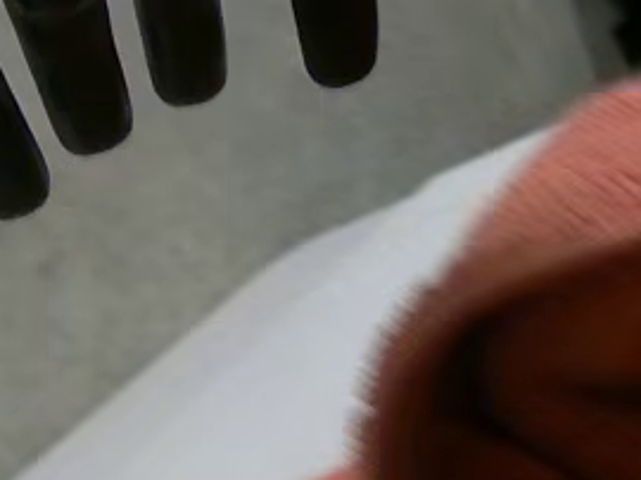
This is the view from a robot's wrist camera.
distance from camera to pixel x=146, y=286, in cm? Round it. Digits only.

77

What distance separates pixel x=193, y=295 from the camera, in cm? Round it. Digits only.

80

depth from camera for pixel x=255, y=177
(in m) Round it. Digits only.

0.91

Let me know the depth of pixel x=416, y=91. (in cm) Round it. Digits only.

117

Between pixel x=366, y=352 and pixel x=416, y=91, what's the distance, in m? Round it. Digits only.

0.77

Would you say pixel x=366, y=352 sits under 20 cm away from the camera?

no

